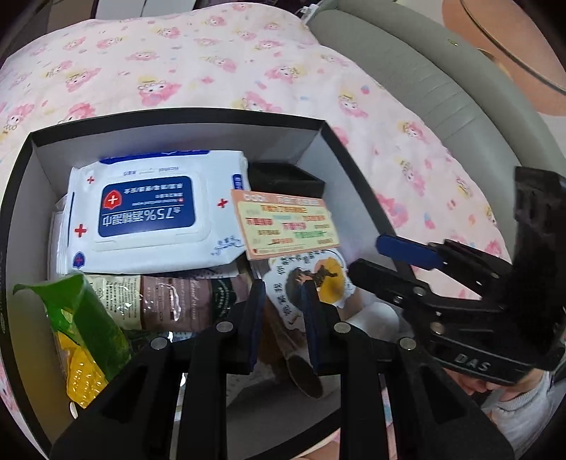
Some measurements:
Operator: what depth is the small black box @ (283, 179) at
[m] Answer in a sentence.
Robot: The small black box @ (283, 179) lies at roughly 0.213 m from the camera.
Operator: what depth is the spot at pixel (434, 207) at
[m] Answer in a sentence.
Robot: The spot at pixel (434, 207) lies at roughly 0.337 m from the camera.
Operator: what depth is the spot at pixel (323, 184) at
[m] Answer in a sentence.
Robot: The spot at pixel (323, 184) lies at roughly 0.219 m from the camera.
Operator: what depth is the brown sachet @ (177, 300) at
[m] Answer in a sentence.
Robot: The brown sachet @ (177, 300) lies at roughly 0.123 m from the camera.
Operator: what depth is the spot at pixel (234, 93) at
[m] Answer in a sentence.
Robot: The spot at pixel (234, 93) lies at roughly 0.332 m from the camera.
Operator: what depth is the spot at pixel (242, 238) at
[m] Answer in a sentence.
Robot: The spot at pixel (242, 238) lies at roughly 0.145 m from the camera.
